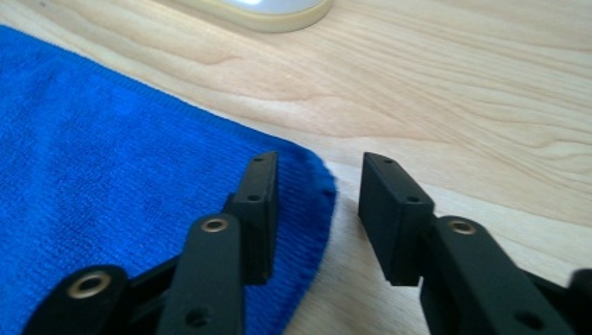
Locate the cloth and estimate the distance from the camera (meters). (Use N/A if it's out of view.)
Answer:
105,140, 0.132 m
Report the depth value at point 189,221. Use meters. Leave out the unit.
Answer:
0.114
